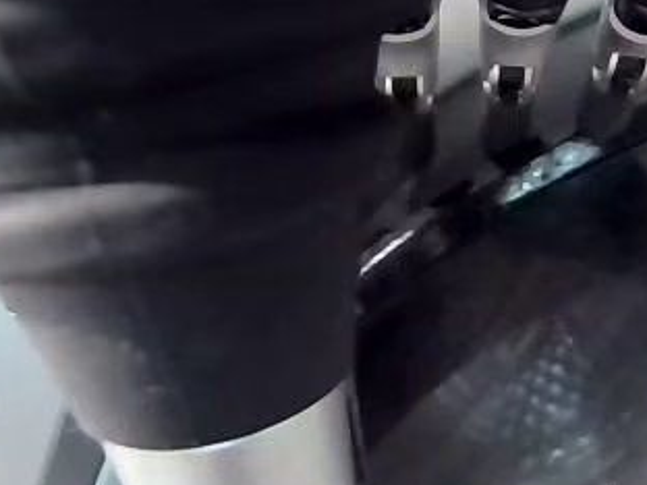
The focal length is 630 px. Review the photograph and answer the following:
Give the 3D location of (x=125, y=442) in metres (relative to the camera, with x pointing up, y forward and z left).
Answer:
(-0.020, 0.066, 0.020)

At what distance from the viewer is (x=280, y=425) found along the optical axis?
65 mm

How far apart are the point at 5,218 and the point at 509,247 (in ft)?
0.386

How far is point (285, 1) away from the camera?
48 mm

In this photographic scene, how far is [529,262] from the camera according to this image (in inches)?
5.96

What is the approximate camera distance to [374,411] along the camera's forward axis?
0.576ft

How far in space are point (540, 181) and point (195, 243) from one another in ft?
0.352

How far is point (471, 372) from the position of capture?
0.171 metres

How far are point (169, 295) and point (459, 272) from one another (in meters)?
0.106

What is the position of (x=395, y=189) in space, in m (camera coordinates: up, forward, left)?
(0.012, 0.140, -0.016)

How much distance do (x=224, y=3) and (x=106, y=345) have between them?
31 mm

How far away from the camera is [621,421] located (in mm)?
195

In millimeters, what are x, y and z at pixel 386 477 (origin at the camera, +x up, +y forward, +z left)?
(-75, 193, -20)

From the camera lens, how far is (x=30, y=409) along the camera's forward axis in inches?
7.31

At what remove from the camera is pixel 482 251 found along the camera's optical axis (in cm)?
14.9

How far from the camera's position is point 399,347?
0.164 metres

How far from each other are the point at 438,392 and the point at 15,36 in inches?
5.93
